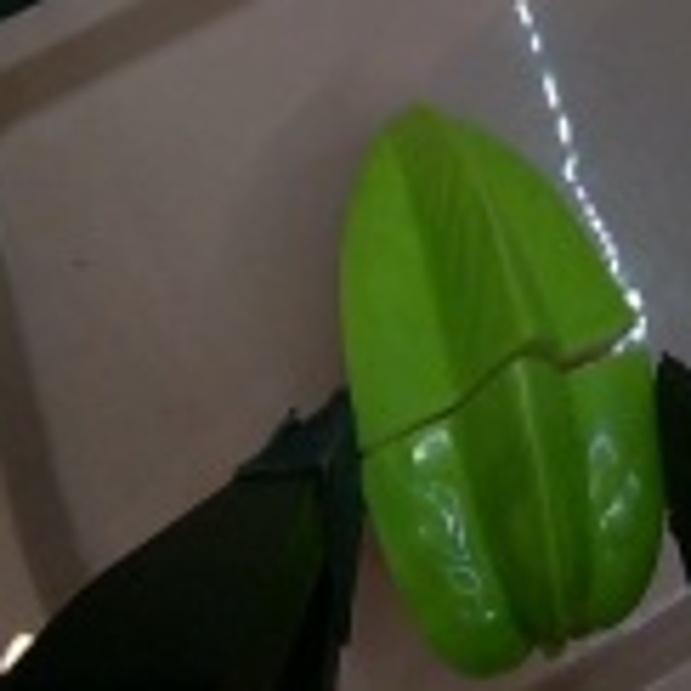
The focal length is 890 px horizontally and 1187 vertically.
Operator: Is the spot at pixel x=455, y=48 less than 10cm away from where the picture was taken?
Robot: No.
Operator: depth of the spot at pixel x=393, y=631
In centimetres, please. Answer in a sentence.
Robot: I'd estimate 21.2cm.
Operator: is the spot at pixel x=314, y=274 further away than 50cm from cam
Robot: No.
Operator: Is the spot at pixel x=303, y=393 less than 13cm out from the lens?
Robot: No.
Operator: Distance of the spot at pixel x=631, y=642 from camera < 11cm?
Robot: No.
